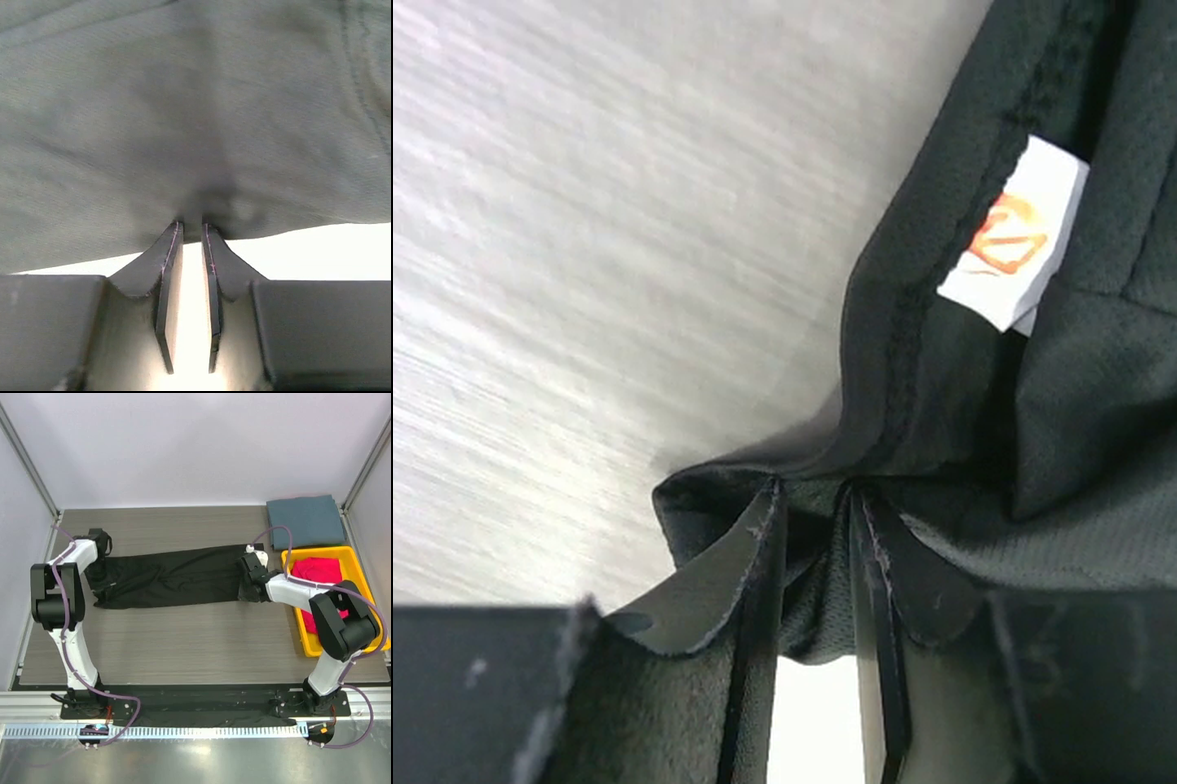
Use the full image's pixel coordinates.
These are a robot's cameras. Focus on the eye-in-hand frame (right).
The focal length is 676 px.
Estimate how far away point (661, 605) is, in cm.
8.5
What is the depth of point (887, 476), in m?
0.148
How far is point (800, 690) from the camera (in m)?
0.225
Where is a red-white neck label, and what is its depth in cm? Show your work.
Pixel: (1020, 236)
Endpoints: (981, 314), (1075, 158)
Span in pixels = √((1075 − 981)² + (314 − 158)²) = 182 px
Real span ≈ 3.0 cm
Depth = focal length × real span / span in pixels = 676 × 3.0 / 182 = 11.1 cm
